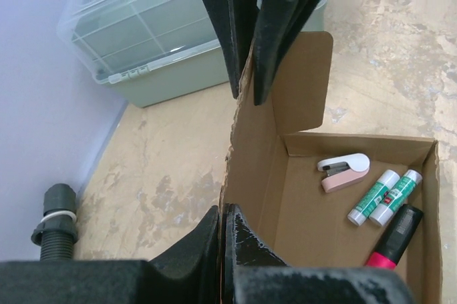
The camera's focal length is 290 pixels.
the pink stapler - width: 55 mm
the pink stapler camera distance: 381 mm
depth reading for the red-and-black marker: 328 mm
